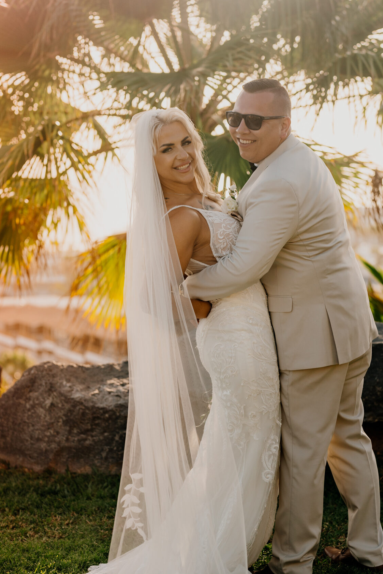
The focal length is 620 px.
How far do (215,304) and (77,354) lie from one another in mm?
5108

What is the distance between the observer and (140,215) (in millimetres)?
2875

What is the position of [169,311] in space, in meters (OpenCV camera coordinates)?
(-0.10, 0.11, 2.84)

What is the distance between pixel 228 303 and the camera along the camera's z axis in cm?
299

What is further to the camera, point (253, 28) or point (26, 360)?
point (26, 360)

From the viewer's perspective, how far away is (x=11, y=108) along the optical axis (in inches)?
209

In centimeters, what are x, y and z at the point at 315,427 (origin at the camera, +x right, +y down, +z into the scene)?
(61, 68, 300)

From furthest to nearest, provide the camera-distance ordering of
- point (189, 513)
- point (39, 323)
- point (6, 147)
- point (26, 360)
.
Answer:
point (39, 323) > point (26, 360) > point (6, 147) > point (189, 513)

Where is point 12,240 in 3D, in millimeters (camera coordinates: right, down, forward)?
(-1598, -411, 5509)

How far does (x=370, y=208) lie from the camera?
5.38m

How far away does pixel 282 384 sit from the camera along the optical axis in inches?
119

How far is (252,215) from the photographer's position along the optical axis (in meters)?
2.89

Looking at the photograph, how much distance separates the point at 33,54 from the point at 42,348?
8821 mm

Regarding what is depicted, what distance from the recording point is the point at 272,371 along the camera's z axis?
2.98 m

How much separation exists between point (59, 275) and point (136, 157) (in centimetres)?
381

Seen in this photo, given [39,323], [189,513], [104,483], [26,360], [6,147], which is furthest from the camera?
[39,323]

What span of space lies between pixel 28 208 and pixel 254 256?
314 centimetres

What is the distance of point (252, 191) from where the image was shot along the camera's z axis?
2.97 meters

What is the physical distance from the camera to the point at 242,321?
9.73ft

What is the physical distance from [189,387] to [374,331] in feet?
3.47

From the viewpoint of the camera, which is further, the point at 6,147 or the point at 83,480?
the point at 6,147

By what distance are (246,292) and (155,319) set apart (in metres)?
0.47

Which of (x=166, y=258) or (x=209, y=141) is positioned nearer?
(x=166, y=258)
